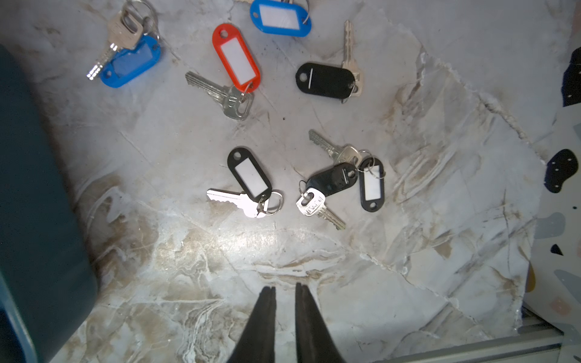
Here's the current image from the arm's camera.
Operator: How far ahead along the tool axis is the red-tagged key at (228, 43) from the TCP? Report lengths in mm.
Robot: 117 millimeters
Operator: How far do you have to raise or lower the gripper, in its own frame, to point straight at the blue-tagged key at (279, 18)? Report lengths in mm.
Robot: 120 millimeters up
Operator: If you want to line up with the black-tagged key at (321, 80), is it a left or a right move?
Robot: right
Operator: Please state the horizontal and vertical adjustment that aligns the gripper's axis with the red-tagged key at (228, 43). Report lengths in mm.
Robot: 45 millimeters left and 106 millimeters up
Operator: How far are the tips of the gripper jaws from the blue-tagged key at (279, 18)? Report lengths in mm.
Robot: 167 millimeters
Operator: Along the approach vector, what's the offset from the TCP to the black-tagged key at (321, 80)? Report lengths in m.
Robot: 0.118 meters
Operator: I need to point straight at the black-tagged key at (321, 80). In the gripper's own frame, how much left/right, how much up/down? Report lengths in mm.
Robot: 27 millimeters right and 82 millimeters up
